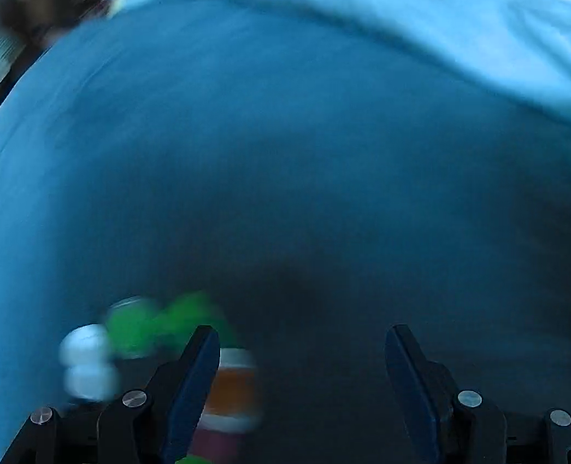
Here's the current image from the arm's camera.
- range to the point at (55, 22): 235 cm
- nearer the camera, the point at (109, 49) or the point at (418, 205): the point at (418, 205)
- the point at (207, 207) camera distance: 26 cm
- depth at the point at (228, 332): 19 cm
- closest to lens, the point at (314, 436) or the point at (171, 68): the point at (314, 436)
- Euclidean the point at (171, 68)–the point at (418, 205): 40 cm
